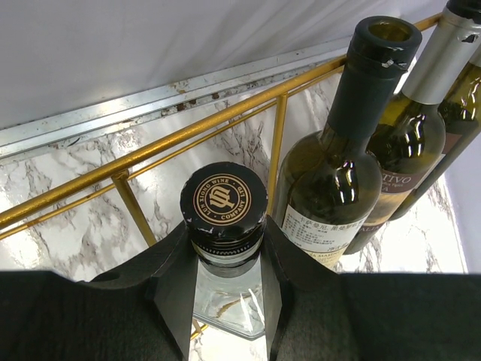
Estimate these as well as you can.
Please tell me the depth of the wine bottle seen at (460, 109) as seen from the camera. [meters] 0.262 m
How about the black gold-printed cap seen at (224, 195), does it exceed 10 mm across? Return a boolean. True
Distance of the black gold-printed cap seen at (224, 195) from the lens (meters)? 0.104 m
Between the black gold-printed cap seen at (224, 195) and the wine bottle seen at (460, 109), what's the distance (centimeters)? 26.6 cm
